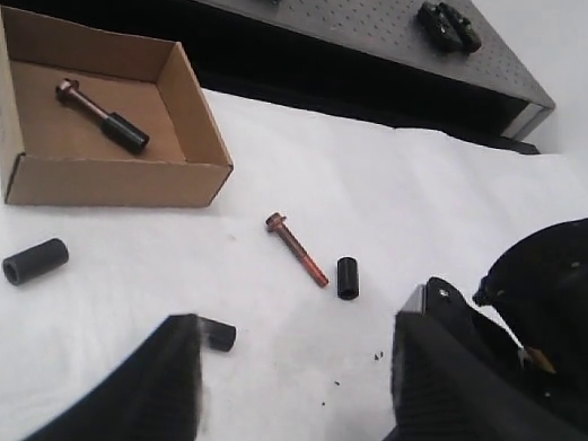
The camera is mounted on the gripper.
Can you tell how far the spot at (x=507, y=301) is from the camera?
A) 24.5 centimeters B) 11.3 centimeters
A)
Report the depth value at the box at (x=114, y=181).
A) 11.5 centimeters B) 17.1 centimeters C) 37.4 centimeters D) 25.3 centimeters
C)
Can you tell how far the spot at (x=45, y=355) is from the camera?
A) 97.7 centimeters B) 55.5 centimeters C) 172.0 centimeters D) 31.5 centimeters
D)
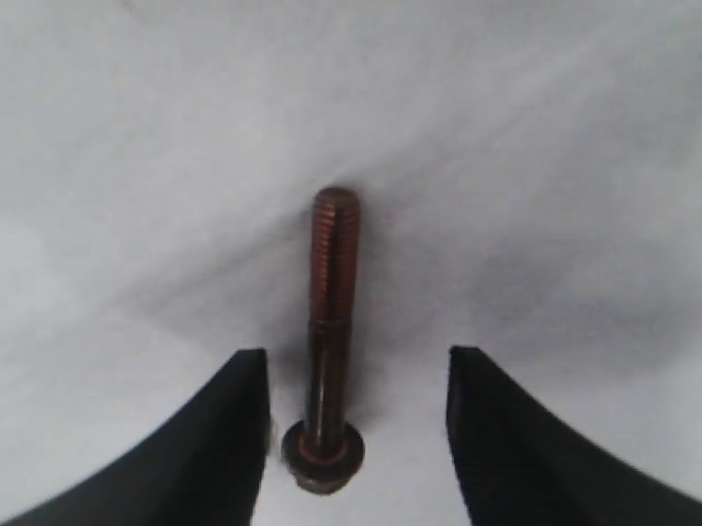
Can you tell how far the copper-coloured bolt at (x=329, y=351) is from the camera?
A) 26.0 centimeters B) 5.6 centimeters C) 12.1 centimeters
C)
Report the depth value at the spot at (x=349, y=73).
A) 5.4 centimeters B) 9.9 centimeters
B)
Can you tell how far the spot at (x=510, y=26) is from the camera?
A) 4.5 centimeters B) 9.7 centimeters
B)
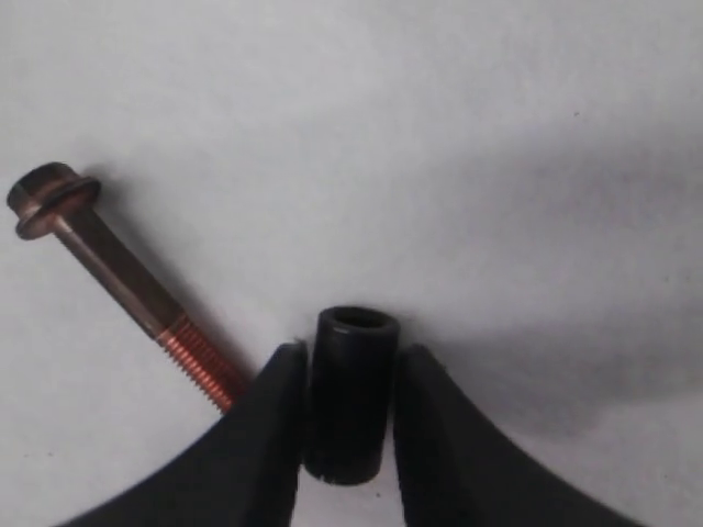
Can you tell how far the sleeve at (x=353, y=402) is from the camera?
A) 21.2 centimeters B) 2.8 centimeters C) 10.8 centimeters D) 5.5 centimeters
C)
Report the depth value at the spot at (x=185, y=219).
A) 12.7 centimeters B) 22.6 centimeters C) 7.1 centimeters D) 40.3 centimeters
A)
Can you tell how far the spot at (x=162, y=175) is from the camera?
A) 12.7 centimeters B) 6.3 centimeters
A)
